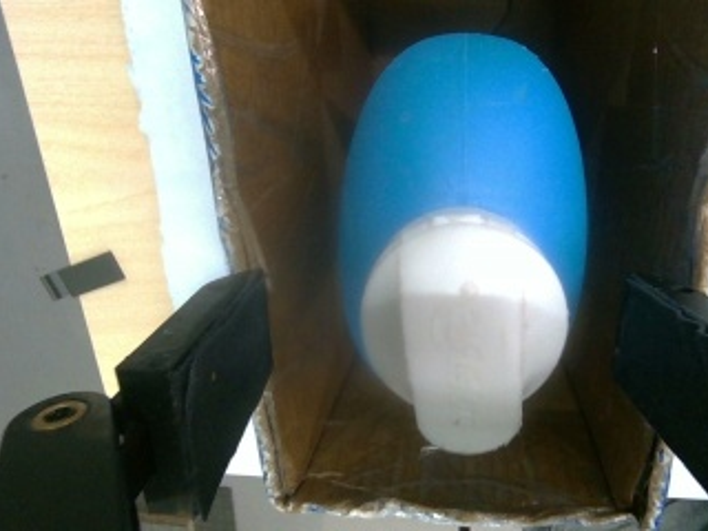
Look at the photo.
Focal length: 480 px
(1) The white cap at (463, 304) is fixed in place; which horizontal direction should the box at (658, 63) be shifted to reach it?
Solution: left
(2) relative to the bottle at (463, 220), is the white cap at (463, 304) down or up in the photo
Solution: down
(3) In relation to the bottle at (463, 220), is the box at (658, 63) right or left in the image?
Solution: right
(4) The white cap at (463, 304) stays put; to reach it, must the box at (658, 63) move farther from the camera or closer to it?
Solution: closer
